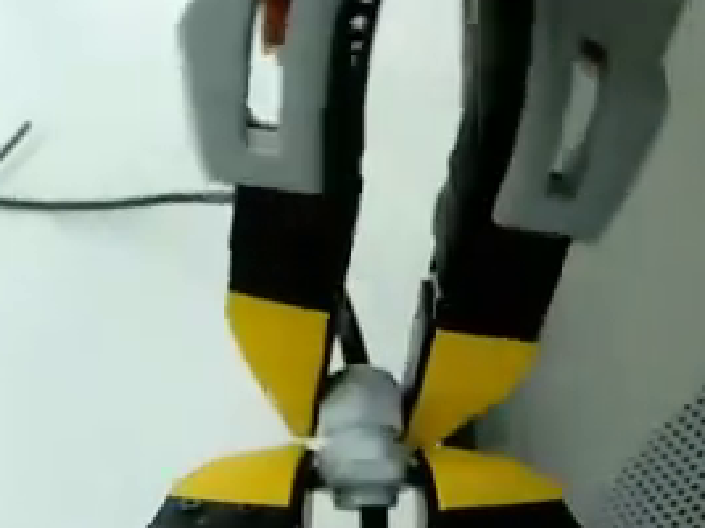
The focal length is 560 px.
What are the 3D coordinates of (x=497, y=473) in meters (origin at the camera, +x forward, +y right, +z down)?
(0.095, 0.026, 0.039)

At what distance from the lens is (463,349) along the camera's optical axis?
0.102 m

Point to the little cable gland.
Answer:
[355,439]

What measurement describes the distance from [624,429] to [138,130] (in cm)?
32.8

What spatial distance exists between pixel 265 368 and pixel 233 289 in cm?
2.0

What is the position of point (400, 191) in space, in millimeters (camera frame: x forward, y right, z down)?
(293, 25, -38)

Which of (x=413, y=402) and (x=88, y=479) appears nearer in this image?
(x=413, y=402)

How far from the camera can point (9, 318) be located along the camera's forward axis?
0.879 ft

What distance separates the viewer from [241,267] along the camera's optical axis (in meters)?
0.100

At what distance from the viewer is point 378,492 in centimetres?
11.0

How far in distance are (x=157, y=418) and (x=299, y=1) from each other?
0.207 m

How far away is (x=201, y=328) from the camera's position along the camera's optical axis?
0.257 meters

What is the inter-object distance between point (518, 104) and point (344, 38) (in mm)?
29

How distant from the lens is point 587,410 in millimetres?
220

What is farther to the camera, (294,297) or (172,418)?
(172,418)

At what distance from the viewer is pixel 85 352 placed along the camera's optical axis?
10.00 inches

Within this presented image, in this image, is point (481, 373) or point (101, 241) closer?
point (481, 373)

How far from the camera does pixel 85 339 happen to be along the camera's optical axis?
258 millimetres
